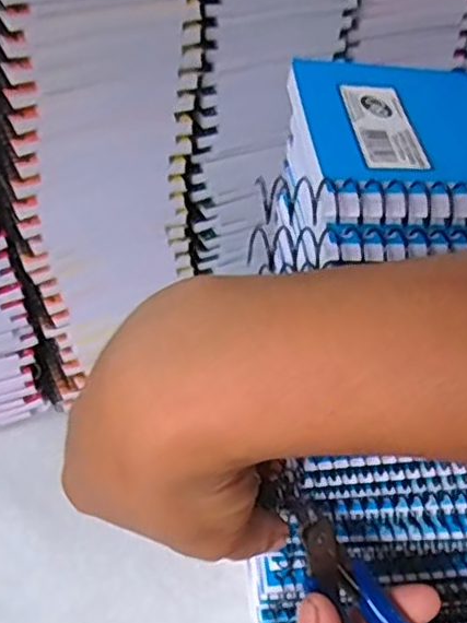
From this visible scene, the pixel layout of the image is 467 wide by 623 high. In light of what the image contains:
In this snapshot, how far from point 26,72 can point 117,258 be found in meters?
0.12

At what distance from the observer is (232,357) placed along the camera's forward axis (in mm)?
162

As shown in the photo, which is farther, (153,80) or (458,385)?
(153,80)

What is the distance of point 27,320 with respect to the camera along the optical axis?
45.5cm

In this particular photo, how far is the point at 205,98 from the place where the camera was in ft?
1.35

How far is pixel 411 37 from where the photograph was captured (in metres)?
0.45

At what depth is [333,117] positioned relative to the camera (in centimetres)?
23.2

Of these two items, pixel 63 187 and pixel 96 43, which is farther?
pixel 63 187

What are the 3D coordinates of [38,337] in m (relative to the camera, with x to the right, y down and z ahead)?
(-0.119, 0.018, 0.469)

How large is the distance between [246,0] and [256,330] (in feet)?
0.88

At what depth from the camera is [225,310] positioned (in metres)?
0.17

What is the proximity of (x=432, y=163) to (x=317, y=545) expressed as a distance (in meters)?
0.14

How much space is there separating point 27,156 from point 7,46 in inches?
2.05

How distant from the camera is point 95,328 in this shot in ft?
1.52

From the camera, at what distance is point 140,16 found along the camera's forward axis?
35.4 cm

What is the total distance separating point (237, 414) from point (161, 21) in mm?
254

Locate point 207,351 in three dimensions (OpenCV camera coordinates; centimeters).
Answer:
(-0.6, 0.9, 16.5)

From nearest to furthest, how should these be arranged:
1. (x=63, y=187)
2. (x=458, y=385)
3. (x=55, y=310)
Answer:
(x=458, y=385)
(x=63, y=187)
(x=55, y=310)

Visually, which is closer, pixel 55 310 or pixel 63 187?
pixel 63 187

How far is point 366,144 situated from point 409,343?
0.09 m

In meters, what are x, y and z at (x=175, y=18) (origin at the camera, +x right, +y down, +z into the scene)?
(-0.025, -0.134, 0.362)

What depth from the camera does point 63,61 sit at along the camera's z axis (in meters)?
0.35

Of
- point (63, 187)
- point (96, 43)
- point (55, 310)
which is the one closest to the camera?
point (96, 43)
